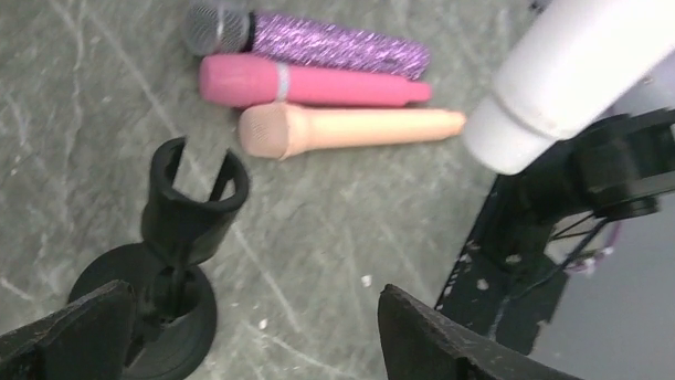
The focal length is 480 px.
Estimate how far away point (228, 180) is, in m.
0.203
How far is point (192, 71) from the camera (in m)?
0.423
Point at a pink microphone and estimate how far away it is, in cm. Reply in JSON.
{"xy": [244, 80], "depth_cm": 39.3}
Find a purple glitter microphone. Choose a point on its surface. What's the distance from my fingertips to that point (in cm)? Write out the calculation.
Where the fingertips would meet: pixel (254, 291), depth ≈ 14.9 cm
Purple glitter microphone: pixel (224, 28), depth ≈ 38.9 cm
Ahead = object depth - fingertip depth = 38.9 - 14.9 = 24.0 cm
Right of the fingertips ≈ -3.4 cm
Down from the fingertips ≈ -18.7 cm
Total distance = √(ahead² + right² + down²) = √(24.0² + (-3.4)² + (-18.7)²) = 30.6 cm
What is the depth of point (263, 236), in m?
0.413
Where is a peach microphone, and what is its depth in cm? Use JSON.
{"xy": [286, 129], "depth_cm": 38.8}
